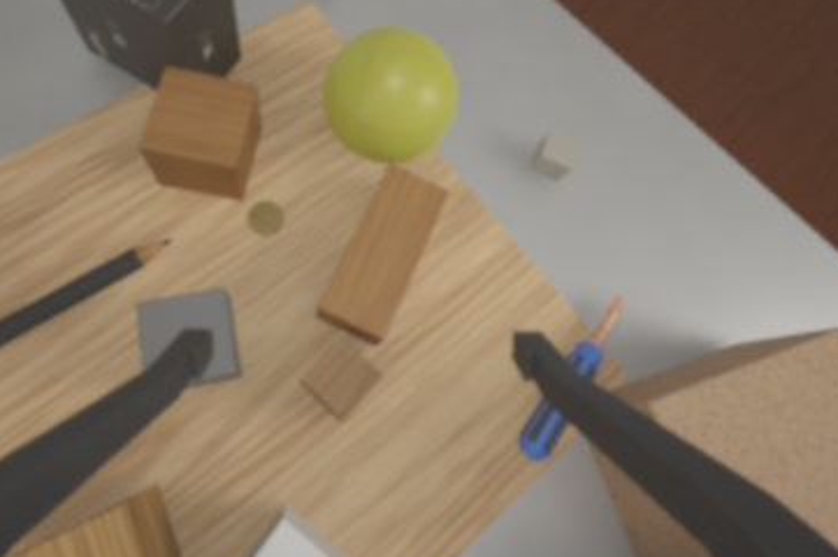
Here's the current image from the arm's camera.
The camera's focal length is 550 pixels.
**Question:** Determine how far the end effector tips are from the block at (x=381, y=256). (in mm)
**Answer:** approx 84 mm

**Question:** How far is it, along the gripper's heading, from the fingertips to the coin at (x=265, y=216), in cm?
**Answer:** Estimated 11 cm.

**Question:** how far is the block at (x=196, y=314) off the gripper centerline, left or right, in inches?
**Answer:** It comes to 3 in to the left.

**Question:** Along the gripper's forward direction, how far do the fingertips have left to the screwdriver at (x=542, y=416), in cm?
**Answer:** 7 cm forward.

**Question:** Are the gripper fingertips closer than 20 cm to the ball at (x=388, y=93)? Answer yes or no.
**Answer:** Yes.

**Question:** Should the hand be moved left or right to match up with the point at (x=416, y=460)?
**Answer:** My answer: right.

